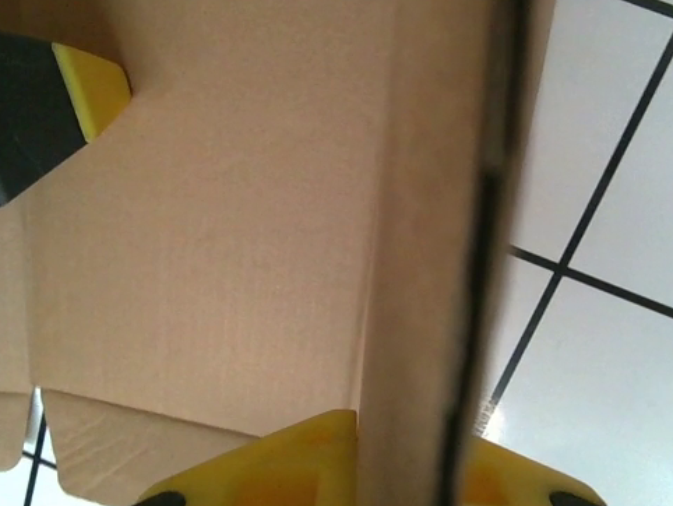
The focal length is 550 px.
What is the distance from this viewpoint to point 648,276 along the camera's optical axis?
0.212 metres

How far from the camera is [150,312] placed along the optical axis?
0.259m

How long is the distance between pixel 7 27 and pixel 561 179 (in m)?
0.237

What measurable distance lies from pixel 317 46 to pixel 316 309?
10.9 cm

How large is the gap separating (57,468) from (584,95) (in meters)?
0.309

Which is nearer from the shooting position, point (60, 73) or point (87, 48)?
point (60, 73)

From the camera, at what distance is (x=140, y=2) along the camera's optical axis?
0.716 ft

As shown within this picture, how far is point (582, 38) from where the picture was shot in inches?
7.53

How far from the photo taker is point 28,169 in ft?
0.610

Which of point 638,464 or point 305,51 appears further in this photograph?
point 638,464

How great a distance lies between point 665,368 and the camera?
0.221m

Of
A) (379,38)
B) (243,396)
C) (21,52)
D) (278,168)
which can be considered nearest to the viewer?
(21,52)

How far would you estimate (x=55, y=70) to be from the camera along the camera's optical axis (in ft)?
0.615

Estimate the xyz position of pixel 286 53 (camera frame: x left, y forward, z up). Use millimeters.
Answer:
(19, 213, 78)

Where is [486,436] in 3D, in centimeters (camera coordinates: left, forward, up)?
(-6.7, 24.7, -8.2)

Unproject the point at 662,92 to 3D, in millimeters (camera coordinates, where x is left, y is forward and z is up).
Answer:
(-117, 191, 57)

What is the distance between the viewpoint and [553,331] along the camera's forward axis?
0.226 metres

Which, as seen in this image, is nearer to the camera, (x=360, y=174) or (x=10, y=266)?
(x=360, y=174)

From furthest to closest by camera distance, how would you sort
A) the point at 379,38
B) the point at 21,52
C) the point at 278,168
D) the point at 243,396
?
the point at 243,396 > the point at 278,168 > the point at 379,38 > the point at 21,52

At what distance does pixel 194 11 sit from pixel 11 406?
22.1 cm

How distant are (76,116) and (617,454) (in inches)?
10.08

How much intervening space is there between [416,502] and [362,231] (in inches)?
6.64

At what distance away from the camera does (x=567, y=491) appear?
0.206ft
